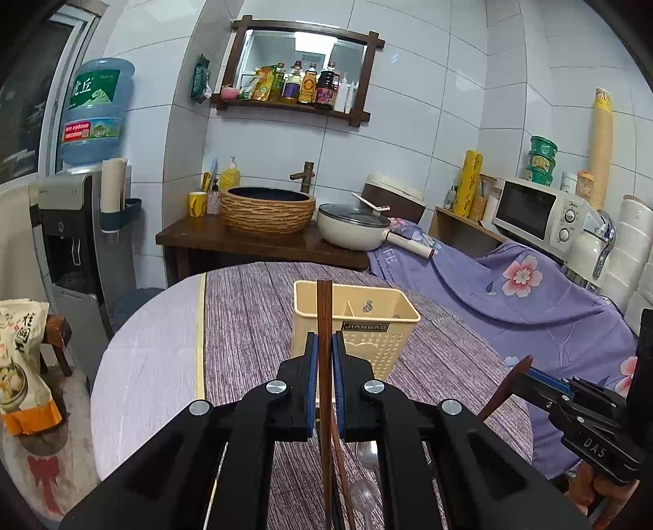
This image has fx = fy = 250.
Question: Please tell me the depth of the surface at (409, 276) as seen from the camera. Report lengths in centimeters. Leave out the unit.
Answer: 86.4

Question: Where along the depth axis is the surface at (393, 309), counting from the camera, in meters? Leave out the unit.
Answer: 0.329

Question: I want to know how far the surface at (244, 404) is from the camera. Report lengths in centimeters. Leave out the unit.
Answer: 7.0

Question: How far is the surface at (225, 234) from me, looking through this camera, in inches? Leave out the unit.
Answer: 34.1

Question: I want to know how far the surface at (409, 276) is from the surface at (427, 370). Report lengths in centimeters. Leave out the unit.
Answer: 50.3

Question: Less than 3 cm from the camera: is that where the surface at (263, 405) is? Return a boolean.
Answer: False

